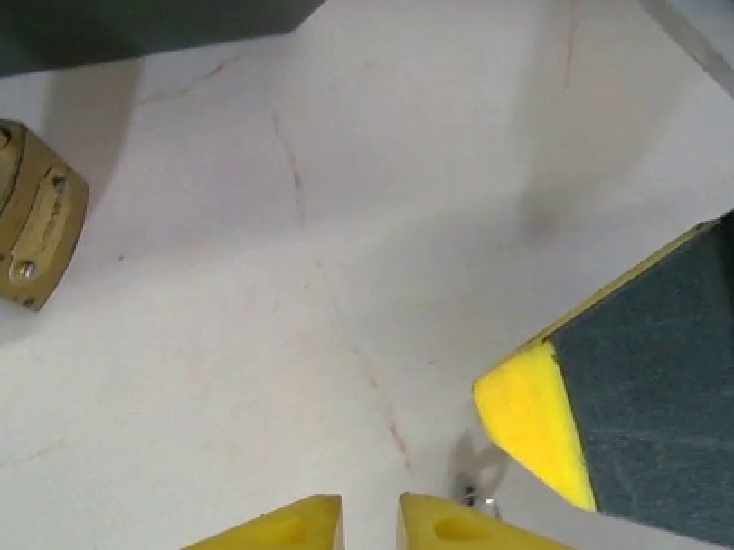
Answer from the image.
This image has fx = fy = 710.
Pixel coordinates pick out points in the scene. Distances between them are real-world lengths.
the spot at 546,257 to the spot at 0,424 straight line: 7 inches
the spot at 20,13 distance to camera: 5 inches
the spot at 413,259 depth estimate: 8 inches
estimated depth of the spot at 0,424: 6 inches
